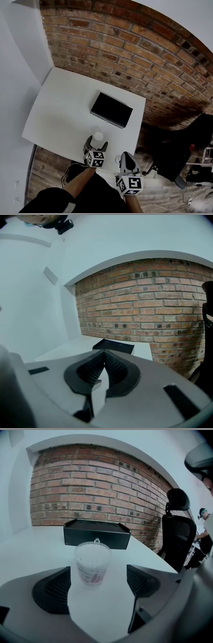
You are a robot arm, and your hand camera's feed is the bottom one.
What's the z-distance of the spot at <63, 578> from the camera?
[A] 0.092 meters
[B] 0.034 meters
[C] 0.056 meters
[C]
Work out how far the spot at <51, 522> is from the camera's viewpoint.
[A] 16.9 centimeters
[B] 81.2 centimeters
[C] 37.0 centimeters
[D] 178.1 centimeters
[C]
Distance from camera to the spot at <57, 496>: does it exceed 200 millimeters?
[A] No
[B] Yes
[B]
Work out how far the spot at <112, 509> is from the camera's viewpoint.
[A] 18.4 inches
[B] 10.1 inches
[A]
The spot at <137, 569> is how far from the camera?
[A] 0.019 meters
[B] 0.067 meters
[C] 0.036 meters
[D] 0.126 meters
[B]
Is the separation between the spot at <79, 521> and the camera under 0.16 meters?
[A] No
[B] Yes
[A]
